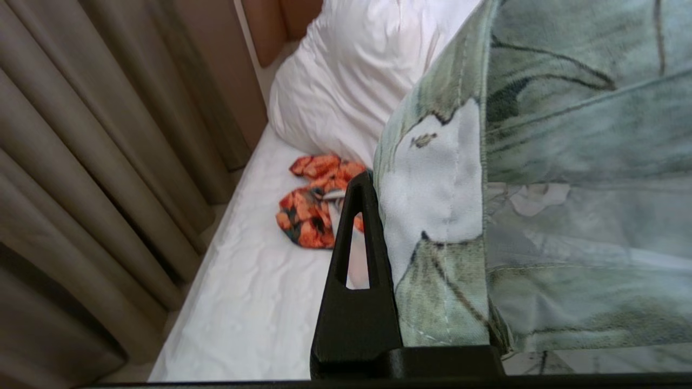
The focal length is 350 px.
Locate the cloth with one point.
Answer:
(432,215)

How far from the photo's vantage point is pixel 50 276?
1.075 m

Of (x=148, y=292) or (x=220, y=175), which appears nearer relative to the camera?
(x=148, y=292)

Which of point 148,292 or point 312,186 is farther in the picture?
point 148,292

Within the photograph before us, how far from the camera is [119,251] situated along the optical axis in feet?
4.088

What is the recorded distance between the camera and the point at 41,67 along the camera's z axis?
41.46 inches

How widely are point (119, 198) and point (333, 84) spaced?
0.905 meters

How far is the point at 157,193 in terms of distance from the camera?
4.639ft

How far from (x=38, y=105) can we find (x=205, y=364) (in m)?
0.976

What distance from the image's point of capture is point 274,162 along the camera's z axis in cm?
104.2

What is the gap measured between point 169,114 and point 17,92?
1.847 ft

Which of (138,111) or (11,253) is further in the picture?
(138,111)

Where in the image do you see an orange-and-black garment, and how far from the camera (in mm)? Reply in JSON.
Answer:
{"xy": [313, 205], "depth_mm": 812}

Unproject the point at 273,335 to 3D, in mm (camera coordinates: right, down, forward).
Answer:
(-136, 251, 650)

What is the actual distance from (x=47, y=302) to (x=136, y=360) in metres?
0.372

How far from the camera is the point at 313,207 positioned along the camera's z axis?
807 mm

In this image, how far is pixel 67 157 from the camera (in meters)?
1.103

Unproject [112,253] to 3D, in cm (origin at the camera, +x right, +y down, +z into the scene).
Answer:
(-83.4, 19.0, 124.2)

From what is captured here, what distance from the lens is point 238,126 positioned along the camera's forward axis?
73.66 inches
